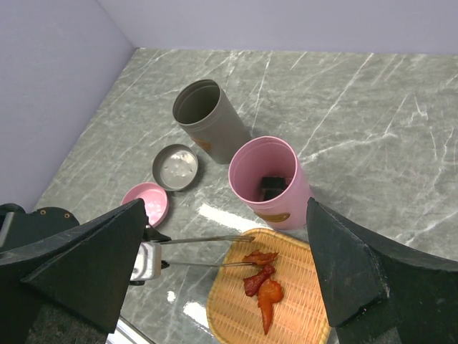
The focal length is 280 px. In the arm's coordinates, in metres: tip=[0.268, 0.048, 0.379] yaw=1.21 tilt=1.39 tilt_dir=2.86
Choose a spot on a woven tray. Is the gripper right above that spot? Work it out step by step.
Woven tray: pixel (299, 322)
Spot straight below the gripper: (321, 283)
Gap right in the image ≈ -0.038 m
Gap up in the image ≈ -0.054 m
Image right, in the arm's axes = (cos(yaw), sin(yaw)) = (cos(1.21), sin(1.21)) = (0.353, 0.936)
Image up, in the arm's axes = (-sin(yaw), cos(yaw)) = (-0.936, 0.353)
Move = gap right × image right + gap up × image up = -0.038 × (0.353, 0.936) + (-0.054) × (-0.936, 0.353) = (0.037, -0.055) m
New position = tip + move = (0.268, 0.048) + (0.037, -0.055) = (0.305, -0.007) m
Distance to move = √(0.037² + (-0.055)²) = 0.066 m
Lined up (within 0.02 m)? 0.066 ≥ 0.02, so no
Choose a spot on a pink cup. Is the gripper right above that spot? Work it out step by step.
Pink cup: pixel (266, 157)
Spot straight below the gripper: (321, 283)
Gap right in the image ≈ -0.049 m
Gap up in the image ≈ 0.190 m
Image right, in the arm's axes = (cos(yaw), sin(yaw)) = (cos(1.21), sin(1.21)) = (0.353, 0.936)
Image up, in the arm's axes = (-sin(yaw), cos(yaw)) = (-0.936, 0.353)
Move = gap right × image right + gap up × image up = -0.049 × (0.353, 0.936) + 0.190 × (-0.936, 0.353) = (-0.195, 0.021) m
New position = tip + move = (0.268, 0.048) + (-0.195, 0.021) = (0.073, 0.069) m
Distance to move = √((-0.195)² + 0.021²) = 0.196 m
Lined up (within 0.02 m)? 0.196 ≥ 0.02, so no
